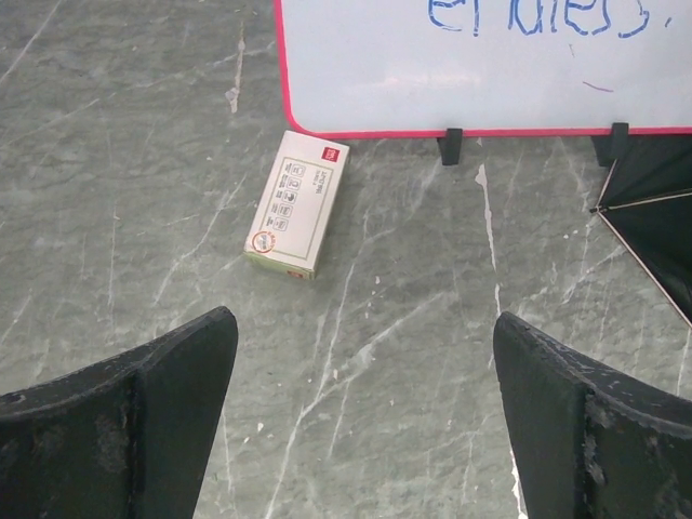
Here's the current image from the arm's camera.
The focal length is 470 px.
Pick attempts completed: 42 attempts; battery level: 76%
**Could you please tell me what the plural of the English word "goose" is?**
The plural of "goose" is "geese".

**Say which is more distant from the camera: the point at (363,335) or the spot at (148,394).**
The point at (363,335) is further away.

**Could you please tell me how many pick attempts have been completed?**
42 pick attempts have been completed.

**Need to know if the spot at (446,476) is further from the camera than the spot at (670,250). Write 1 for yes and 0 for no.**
0

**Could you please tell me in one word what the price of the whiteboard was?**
Unknown

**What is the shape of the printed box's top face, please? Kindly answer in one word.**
Rectangular

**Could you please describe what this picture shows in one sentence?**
A small printed box lies on a grey marbled surface beside a red-edged whiteboard with blue writing, with a black object at the right and two dark gripper fingers in the foreground.

